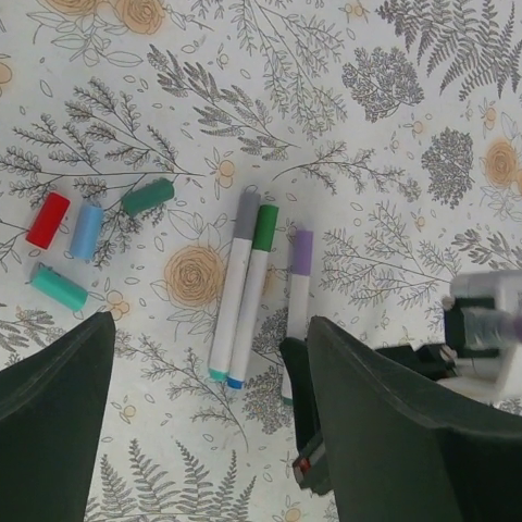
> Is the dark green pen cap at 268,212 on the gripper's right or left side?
right
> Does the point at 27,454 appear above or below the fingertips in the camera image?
below
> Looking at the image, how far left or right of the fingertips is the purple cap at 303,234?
right by 5.9 cm
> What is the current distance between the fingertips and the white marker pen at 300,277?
18.1 cm
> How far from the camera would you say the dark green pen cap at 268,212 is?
30.4 cm
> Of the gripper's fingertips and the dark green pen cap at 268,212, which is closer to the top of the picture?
the dark green pen cap at 268,212
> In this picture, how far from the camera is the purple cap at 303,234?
32.1 cm
